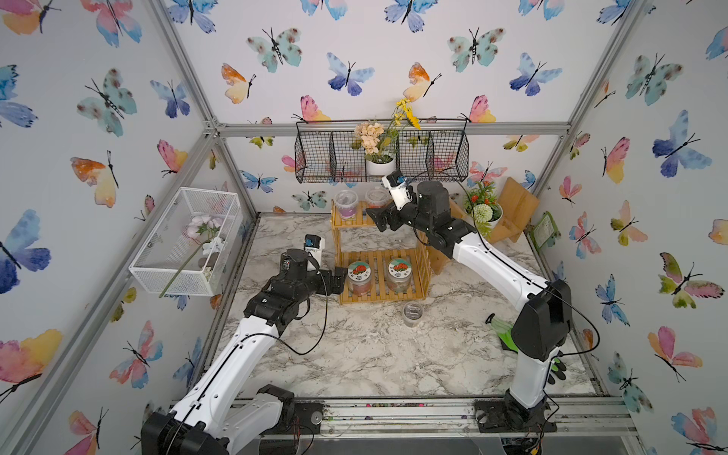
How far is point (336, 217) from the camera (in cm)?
84.0
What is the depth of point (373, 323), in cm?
92.5
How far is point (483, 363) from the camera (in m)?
0.851
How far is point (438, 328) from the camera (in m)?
0.912
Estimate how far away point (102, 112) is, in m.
0.613
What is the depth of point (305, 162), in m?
1.036
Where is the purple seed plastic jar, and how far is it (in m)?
(346, 201), 0.799 m
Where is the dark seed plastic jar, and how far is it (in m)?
(413, 311), 0.888 m
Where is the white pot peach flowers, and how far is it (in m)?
(379, 144), 0.878 m
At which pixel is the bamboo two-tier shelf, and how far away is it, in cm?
(397, 274), 91.8 cm
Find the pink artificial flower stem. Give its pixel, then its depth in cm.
(204, 228), 75.9 cm
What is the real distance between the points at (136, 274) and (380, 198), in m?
0.583
